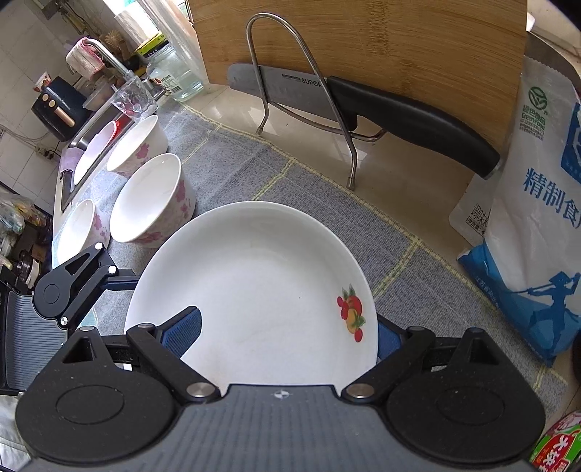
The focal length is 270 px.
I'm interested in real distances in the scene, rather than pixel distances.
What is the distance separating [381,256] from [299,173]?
117 mm

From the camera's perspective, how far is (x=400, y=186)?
214 mm

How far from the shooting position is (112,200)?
1.299 feet

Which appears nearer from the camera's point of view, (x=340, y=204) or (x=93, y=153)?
(x=340, y=204)

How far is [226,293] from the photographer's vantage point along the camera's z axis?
169 millimetres

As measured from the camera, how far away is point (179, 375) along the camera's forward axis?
0.203ft

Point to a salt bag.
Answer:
(537,218)

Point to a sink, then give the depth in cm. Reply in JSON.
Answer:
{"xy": [90, 129], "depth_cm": 88.0}

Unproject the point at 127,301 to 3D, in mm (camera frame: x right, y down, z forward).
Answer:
(-181, 63, 283)

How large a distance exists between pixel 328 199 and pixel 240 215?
10.0cm

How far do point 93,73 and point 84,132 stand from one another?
1.387 feet

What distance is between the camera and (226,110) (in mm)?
372

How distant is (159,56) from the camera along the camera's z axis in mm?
376

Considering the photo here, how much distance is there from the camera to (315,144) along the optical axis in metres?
0.27

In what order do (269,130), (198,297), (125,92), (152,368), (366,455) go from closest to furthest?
(366,455), (152,368), (198,297), (269,130), (125,92)

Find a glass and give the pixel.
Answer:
(133, 99)

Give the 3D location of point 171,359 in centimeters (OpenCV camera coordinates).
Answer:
(-3.1, 3.2, 6.9)

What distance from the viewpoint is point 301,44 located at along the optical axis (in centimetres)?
14.9

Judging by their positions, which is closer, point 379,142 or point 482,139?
point 482,139

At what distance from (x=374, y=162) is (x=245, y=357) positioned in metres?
0.20
